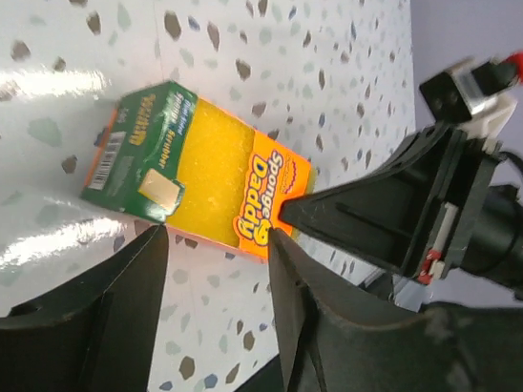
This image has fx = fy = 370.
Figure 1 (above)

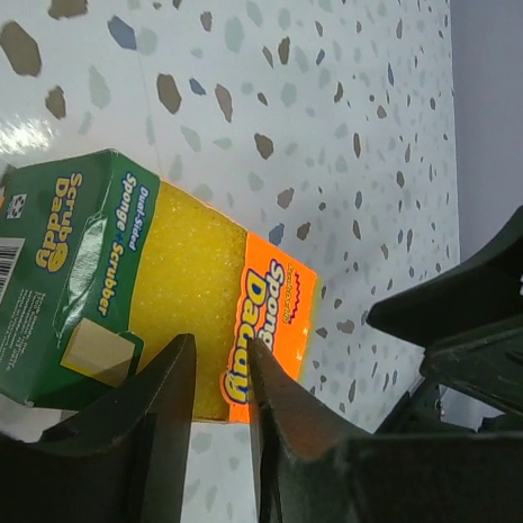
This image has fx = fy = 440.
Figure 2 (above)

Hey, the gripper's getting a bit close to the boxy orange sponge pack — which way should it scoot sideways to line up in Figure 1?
left
